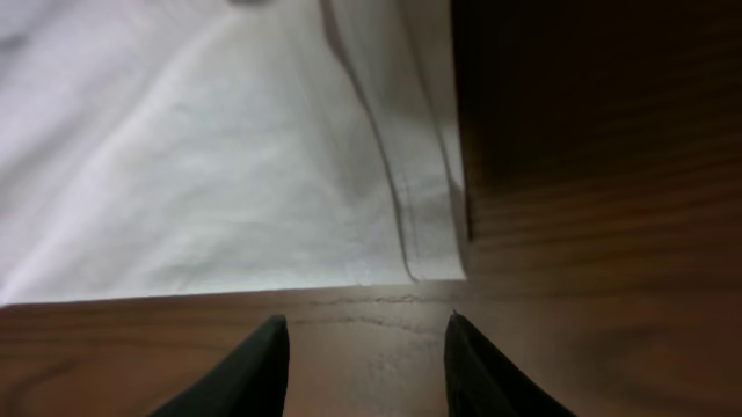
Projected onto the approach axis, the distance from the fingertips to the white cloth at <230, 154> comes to 0.058 m.
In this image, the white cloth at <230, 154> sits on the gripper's left.
